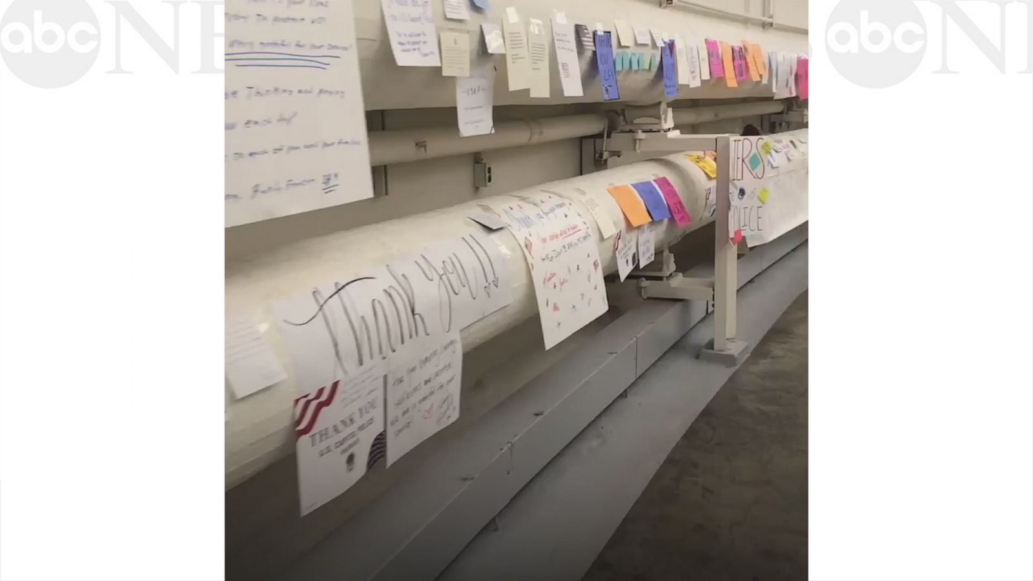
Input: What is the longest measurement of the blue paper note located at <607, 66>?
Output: 0.28 meters
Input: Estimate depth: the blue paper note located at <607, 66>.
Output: 4.65 meters
